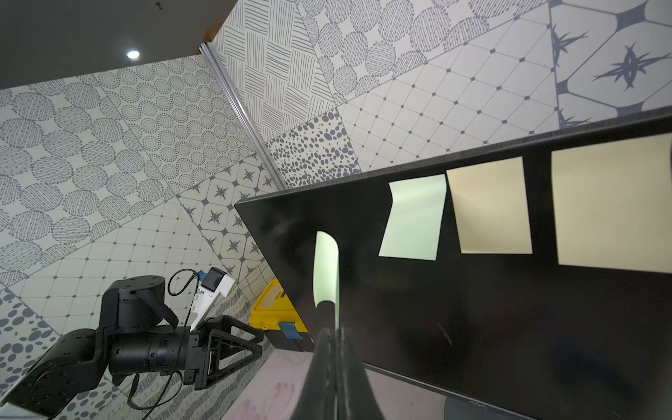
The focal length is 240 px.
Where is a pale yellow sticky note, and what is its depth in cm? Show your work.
Pixel: (486, 186)
Edge pixels: (484, 163), (493, 253)
Apparent span = sqrt((493 - 484)**2 + (253 - 163)**2) = 90 px
True span ~ 7.6 cm
Distance from the camera = focal length * true span / apparent span = 240 * 7.6 / 90 = 20.3 cm
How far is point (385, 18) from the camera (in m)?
0.45
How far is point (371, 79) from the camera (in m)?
0.53
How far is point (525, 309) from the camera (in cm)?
23.2
